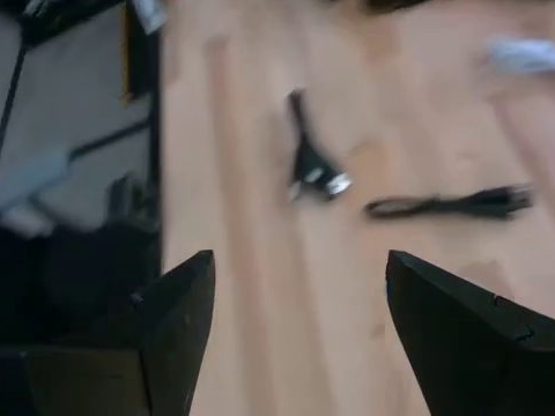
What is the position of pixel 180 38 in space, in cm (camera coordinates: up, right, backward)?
(22.9, -13.0, -50.5)

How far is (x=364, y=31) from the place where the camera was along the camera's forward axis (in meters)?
0.39

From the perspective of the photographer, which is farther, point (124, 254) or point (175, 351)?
point (124, 254)

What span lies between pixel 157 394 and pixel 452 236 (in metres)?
0.26

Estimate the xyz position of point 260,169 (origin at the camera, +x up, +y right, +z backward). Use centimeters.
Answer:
(3.8, -1.7, -36.9)

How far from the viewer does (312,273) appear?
1.011 feet

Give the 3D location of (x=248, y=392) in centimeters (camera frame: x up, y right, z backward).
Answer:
(-14.1, -2.3, -28.7)

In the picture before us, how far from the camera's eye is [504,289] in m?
0.26

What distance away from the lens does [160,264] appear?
0.36 meters

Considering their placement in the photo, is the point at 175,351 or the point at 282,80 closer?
the point at 175,351

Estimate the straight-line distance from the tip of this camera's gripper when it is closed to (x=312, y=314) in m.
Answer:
0.20

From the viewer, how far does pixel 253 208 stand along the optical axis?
353 millimetres

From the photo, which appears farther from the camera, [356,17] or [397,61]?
[356,17]

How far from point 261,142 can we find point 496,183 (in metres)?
0.21

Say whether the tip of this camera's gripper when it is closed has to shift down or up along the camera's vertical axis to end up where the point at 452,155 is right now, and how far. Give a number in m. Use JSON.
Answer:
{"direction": "up", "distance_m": 0.061}

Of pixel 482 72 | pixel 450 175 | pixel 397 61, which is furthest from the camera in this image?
pixel 397 61

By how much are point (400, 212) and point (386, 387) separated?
0.13 m

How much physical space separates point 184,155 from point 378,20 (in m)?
0.25

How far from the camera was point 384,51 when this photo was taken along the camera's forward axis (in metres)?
0.37

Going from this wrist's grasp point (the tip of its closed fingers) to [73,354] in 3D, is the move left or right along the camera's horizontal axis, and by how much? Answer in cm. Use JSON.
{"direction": "left", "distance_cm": 3.2}

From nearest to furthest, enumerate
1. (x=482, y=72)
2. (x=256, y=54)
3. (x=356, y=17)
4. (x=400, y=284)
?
(x=400, y=284)
(x=482, y=72)
(x=356, y=17)
(x=256, y=54)

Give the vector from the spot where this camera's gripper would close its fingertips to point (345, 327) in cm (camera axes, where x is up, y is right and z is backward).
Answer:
(-7.1, 4.2, -17.3)

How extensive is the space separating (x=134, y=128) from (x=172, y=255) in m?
0.20

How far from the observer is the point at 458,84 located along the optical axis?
0.33 metres

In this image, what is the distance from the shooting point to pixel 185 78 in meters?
0.47

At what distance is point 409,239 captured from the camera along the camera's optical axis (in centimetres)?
29.2

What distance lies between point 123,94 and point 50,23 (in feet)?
0.90
